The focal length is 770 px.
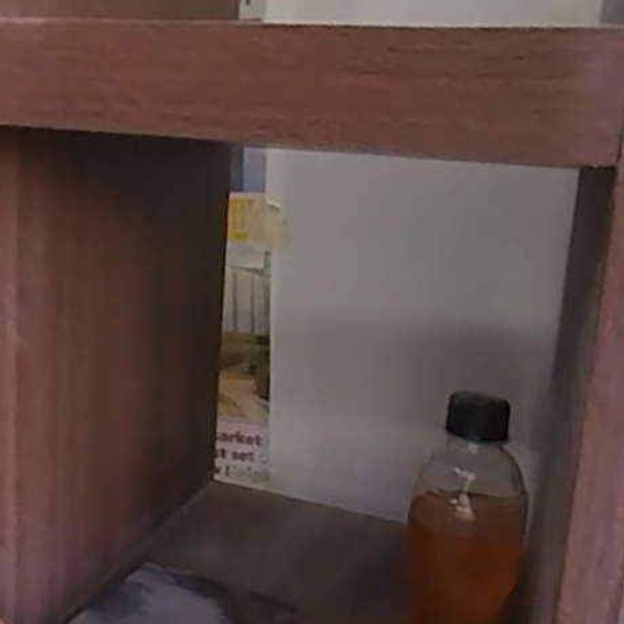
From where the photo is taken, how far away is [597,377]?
0.833ft

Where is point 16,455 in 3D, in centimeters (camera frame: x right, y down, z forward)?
(-15.5, 7.5, 39.6)

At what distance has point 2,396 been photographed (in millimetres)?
377

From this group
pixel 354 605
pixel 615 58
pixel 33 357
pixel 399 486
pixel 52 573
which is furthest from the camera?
pixel 399 486

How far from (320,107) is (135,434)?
1.090 feet

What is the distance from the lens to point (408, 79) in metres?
0.25

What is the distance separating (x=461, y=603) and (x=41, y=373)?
0.26 meters

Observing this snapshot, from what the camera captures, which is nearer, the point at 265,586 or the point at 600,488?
the point at 600,488

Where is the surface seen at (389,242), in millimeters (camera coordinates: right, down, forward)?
(65, -60, 662)

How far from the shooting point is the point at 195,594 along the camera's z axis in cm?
48.4

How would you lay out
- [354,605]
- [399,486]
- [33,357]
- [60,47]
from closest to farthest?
[60,47] < [33,357] < [354,605] < [399,486]

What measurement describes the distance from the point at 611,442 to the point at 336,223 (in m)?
0.43

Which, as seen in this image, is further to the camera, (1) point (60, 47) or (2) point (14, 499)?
(2) point (14, 499)

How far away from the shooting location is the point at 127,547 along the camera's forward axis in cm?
52.9

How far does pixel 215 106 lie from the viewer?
273 mm

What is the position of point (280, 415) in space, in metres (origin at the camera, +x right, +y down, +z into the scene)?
(-0.031, 0.097, 0.724)

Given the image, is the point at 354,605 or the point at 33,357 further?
the point at 354,605

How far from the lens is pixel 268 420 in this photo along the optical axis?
0.72 meters

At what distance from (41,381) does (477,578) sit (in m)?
0.26

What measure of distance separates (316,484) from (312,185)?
10.81 inches

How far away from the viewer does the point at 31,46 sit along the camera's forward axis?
28.9 cm

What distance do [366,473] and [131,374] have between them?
0.908ft

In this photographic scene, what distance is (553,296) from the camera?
0.63 metres
